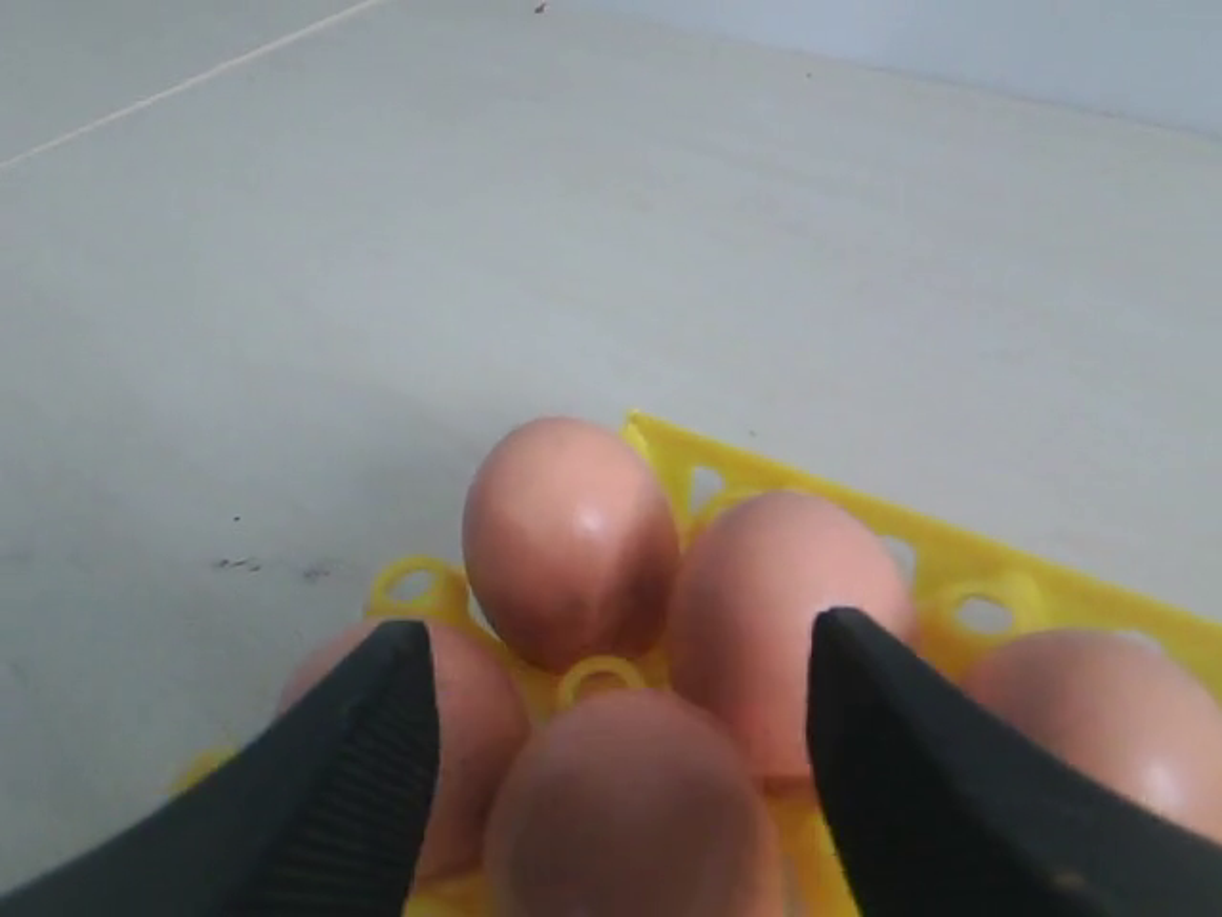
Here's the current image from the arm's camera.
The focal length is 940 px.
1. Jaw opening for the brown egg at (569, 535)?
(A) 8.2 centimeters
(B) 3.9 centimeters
(B)
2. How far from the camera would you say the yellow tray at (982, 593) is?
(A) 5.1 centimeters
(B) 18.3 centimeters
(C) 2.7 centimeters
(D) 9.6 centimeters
(B)
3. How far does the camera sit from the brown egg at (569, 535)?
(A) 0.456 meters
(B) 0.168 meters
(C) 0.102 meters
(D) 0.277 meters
(B)
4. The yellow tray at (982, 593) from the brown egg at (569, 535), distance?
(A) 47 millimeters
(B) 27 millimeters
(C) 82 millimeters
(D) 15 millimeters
(C)
